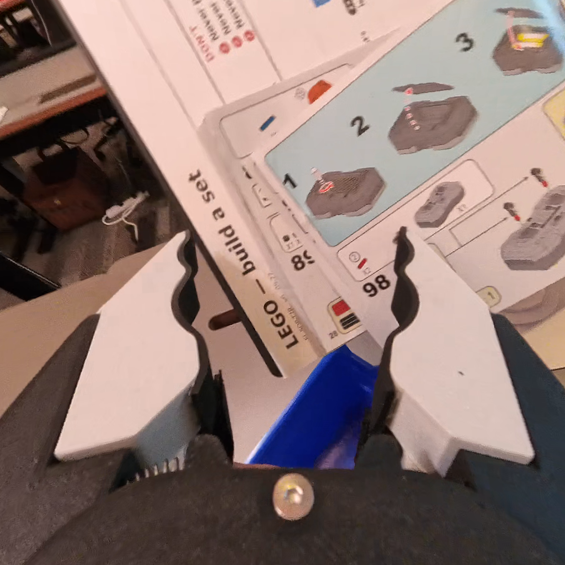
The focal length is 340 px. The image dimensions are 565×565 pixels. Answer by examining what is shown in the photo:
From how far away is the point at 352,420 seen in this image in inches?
12.23

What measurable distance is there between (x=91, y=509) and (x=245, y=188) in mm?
128

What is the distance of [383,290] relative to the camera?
0.509 ft

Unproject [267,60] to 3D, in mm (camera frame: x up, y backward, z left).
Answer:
(105, -151, 6)

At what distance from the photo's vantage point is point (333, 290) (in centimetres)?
16.5

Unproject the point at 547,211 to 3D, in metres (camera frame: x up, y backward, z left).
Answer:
(0.030, -0.133, -0.111)

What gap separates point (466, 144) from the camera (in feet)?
0.440

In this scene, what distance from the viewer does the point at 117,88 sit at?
0.149m

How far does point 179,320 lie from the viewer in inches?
3.48

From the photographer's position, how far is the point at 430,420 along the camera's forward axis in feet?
0.209

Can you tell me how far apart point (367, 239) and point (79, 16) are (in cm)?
16.0

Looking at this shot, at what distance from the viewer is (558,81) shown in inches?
5.09

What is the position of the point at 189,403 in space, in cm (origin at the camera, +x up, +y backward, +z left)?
(-2.4, -7.1, 1.8)

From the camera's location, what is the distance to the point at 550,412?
0.209ft
